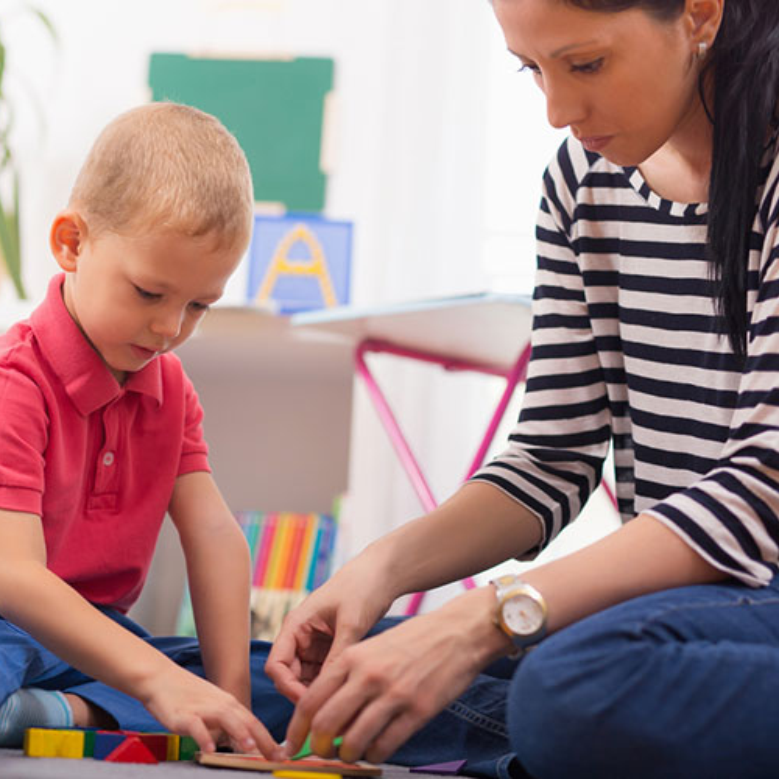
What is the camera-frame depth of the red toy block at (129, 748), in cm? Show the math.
Edges: (104, 759), (159, 761)
True span parallel to the image plane ~ 4.1 cm
Span in the image = sqrt((159 - 104)**2 + (761 - 759)**2) = 55 px
Focal length ~ 1230 px
Distance = focal length * true span / span in the image = 1230 * 4.1 / 55 = 91.7 cm
